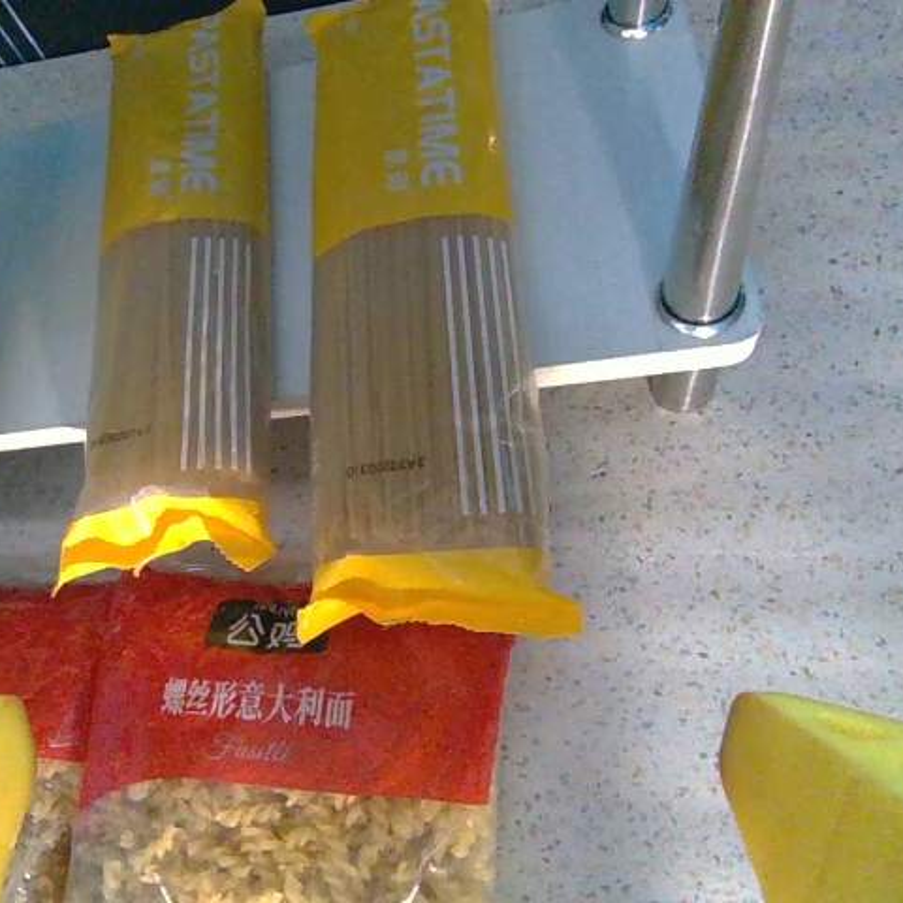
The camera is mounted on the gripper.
Suppose a sheet of paper hides the photo's right half. Would most of the yellow pack near 183,375 be hidden?
Answer: no
With x increasing toward the image's left edge, which of the yellow pack near 183,375 or the metal leg near 702,300 has the smaller x?
Answer: the metal leg
